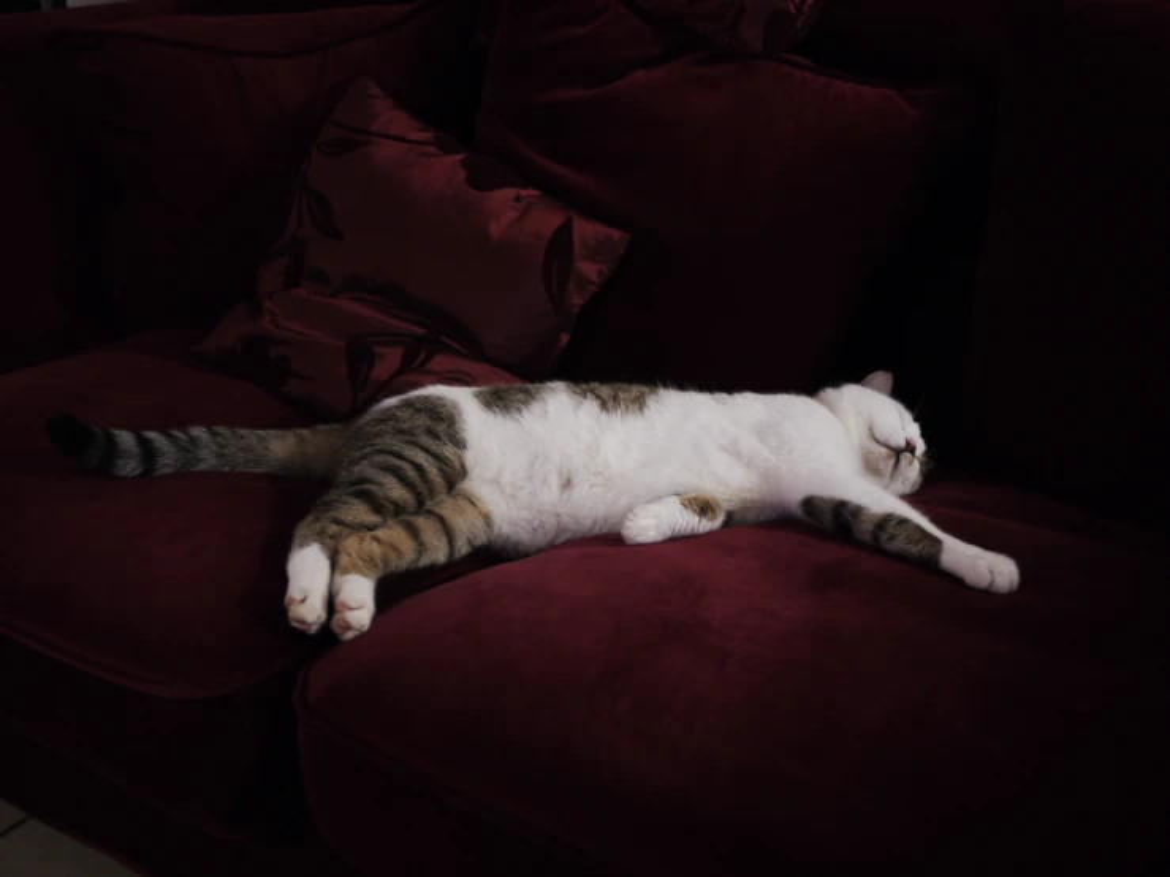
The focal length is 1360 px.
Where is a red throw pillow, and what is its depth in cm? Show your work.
Location: (412, 269)
Endpoints: (197, 349), (621, 231)
Span in the image = sqrt((621 - 197)^2 + (349 - 231)^2) = 440 px
Physical span ≈ 40.9 cm
Distance = focal length * physical span / span in the image = 1360 * 40.9 / 440 = 126.4 cm
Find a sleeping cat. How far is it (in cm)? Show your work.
Location: (562, 475)
Endpoints: (64, 451), (1014, 562)
Span in the image = sqrt((1014 - 64)^2 + (562 - 451)^2) = 956 px
Physical span ≈ 82.2 cm
Distance = focal length * physical span / span in the image = 1360 * 82.2 / 956 = 116.9 cm
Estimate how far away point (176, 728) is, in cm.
96.2
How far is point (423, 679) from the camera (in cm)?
90.9
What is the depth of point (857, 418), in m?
1.219
